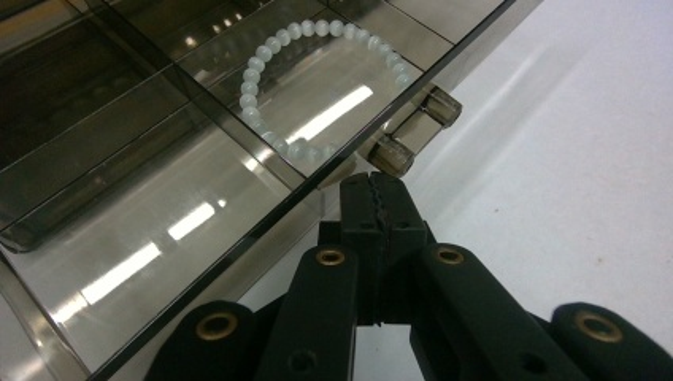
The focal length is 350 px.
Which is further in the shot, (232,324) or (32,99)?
(32,99)

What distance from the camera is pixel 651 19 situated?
7.40 inches

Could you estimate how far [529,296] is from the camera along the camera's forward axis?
120 millimetres

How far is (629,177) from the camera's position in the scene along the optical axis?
0.463ft

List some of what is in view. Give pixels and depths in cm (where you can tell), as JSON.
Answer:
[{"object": "bead bracelet", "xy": [318, 88]}, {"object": "drawer handle", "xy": [413, 132], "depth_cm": 9.5}]

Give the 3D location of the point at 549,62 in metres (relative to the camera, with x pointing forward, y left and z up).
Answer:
(0.175, -0.109, 0.066)

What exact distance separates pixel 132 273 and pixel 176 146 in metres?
0.058

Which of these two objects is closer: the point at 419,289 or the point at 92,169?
the point at 419,289

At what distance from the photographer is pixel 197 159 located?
0.155 metres

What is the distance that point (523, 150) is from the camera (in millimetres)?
150

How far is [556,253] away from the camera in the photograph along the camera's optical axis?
0.127 m

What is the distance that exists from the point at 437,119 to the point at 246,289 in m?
0.076

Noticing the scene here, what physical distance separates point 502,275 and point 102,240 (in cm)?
15.4

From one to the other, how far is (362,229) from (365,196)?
15 mm

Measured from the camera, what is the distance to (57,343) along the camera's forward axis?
119 millimetres

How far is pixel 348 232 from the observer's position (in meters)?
0.075

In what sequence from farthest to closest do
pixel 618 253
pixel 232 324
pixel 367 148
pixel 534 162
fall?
pixel 534 162 > pixel 618 253 > pixel 367 148 > pixel 232 324

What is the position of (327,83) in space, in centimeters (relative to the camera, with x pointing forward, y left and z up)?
(17.4, 0.4, 5.4)
